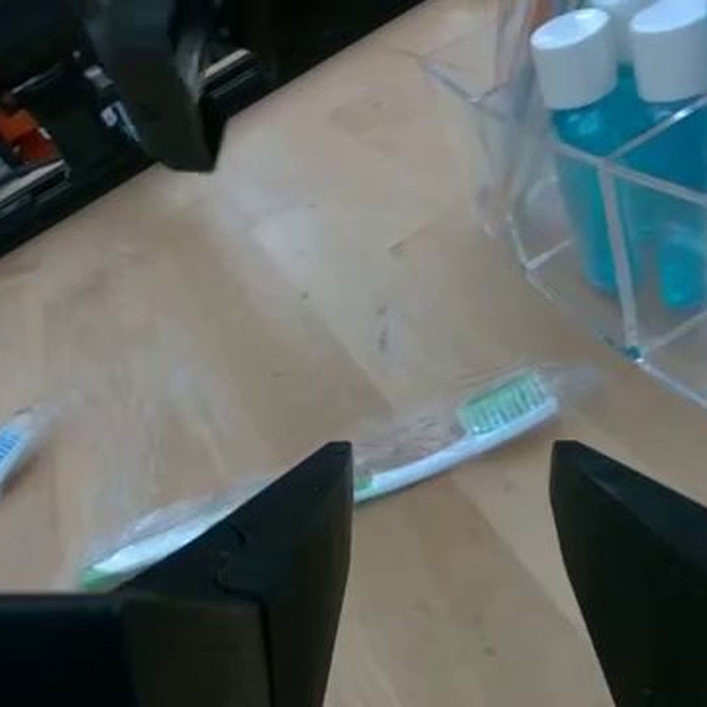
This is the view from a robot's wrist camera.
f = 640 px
**A list sorted from nearest to farthest from the camera puts the blue bottle at (676,30) before the white toothbrush at (0,458). Is that order correct or wrong?**
correct

**If every pixel's x is replaced by image width minus x, does the blue bottle at (676,30) then sit to the right or left of the white toothbrush at (0,458)?**
left

**Stitching this image onto the right end of a panorama, would the blue bottle at (676,30) sit nearer the stitch line than the far edge?**
no

**If I push the white toothbrush at (0,458) from its right side, will it move away from the centre or toward the centre of the photo?**
away from the centre

